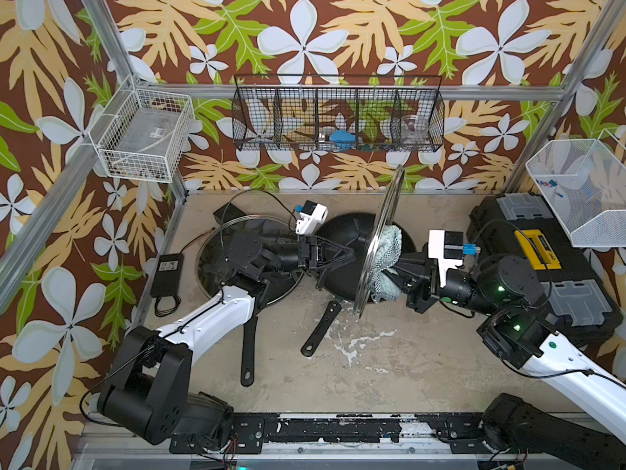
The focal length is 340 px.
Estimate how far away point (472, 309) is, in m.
0.538
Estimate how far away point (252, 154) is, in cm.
114.3
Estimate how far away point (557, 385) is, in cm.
48.1
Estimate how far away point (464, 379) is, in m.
0.837
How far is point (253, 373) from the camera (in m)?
0.746
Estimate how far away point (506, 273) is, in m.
0.468
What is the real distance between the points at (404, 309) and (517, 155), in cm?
66.6
